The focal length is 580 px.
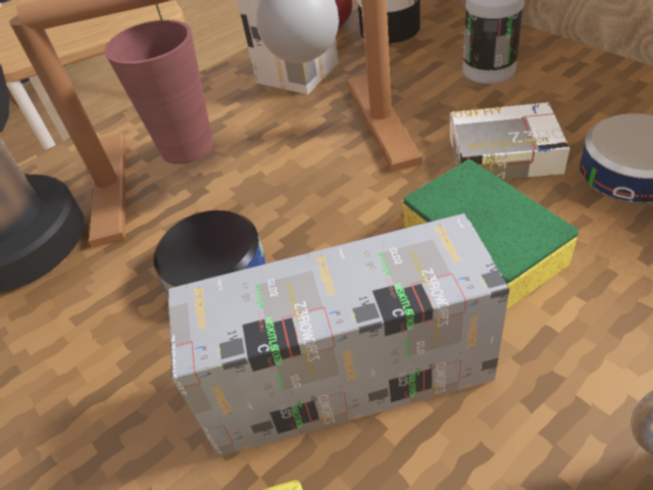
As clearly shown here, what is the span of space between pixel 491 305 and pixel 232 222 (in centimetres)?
23.1

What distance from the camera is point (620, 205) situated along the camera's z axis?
1.582 feet

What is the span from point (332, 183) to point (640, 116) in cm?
27.4

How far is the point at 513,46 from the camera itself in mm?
605

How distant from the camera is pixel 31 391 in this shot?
427 mm

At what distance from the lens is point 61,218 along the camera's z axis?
50.7 centimetres

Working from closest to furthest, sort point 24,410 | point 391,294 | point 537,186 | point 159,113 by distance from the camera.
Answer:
1. point 391,294
2. point 24,410
3. point 159,113
4. point 537,186

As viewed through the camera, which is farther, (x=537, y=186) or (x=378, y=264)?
(x=537, y=186)

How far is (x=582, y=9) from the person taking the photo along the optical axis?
639 millimetres

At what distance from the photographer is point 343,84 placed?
66.3 cm

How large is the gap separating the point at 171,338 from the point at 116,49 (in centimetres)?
26.8

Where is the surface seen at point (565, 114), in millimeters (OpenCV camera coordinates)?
(235, -128, 574)

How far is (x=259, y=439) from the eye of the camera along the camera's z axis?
37.0 cm

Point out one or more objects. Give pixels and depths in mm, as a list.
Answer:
- can (207, 248): 457 mm
- cup (164, 87): 452 mm
- sponge (499, 224): 433 mm
- box (510, 140): 511 mm

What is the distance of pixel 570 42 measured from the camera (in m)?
0.665

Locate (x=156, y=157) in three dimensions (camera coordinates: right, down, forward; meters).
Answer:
(-0.177, -0.091, 0.609)

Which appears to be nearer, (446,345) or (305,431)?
(446,345)

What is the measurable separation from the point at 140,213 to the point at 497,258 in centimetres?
32.9
